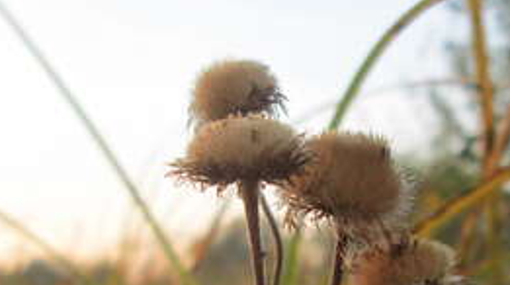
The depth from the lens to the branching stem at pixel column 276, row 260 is 13 cm.
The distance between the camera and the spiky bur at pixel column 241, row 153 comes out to 12 cm.
